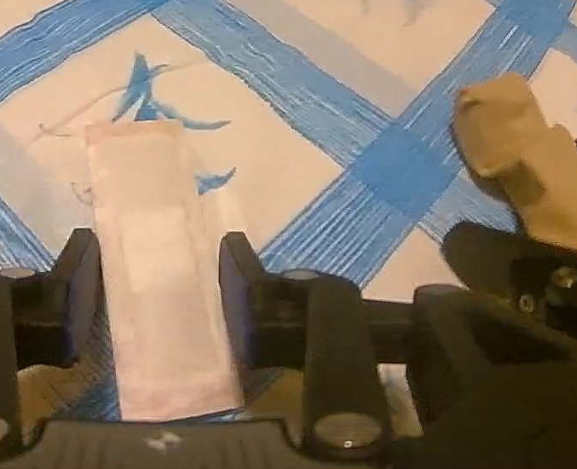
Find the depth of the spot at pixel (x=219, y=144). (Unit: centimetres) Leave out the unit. 19.4
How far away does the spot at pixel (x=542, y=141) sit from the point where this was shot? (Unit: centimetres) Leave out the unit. 18.8
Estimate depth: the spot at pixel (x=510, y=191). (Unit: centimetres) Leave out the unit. 19.2
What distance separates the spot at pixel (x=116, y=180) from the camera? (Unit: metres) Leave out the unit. 0.170
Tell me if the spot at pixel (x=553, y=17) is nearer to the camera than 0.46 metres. yes
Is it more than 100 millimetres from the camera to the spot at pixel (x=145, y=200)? yes
